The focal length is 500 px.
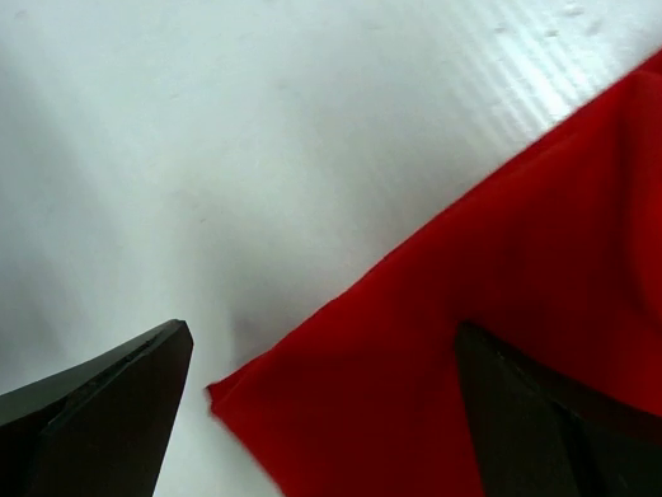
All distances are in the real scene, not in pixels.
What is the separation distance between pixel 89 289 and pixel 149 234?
0.040 metres

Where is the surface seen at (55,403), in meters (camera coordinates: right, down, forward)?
(-0.047, 0.026, 0.083)

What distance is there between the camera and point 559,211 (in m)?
0.131

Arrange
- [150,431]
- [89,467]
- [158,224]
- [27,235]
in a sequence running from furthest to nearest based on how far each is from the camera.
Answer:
[27,235], [158,224], [150,431], [89,467]

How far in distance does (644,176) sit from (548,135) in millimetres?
27

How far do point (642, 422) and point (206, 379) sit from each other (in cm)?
15.3

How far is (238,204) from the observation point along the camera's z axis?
0.175 metres

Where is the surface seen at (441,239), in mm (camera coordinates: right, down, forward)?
(32, -2, 143)

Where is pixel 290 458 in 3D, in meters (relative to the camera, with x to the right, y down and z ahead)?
(-0.014, 0.074, 0.172)

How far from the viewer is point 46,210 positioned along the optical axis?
20.8 cm

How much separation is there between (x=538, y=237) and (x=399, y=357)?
0.181ft

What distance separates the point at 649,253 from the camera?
0.400 ft

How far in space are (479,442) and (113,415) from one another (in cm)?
8.6

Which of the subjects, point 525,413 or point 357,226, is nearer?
point 525,413

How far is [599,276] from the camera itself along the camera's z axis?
131 millimetres

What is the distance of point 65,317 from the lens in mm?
212

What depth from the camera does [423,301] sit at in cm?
14.8

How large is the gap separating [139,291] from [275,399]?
7.1 centimetres

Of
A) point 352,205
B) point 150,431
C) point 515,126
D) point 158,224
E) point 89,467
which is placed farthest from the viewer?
point 158,224

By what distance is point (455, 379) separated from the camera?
151 millimetres

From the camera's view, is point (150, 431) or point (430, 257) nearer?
point (150, 431)

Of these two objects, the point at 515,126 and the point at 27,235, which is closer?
the point at 515,126

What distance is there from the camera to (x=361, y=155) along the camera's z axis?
15.7 cm
